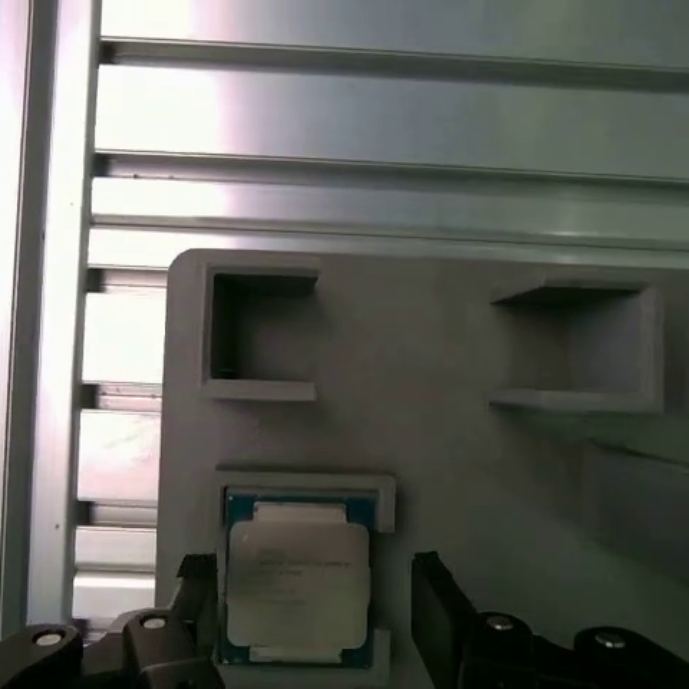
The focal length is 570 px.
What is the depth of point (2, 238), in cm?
19.3
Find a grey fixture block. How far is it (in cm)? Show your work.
Position in the image: (587, 333)
Edges: (511, 343), (662, 343)
Size in pixels = 662 - 511 = 151 px
Actual size ≈ 4.6 cm
Depth = focal length × actual size / size in pixels = 570 × 4.6 / 151 = 17.4 cm
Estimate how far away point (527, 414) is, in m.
0.189
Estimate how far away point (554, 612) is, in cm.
18.7
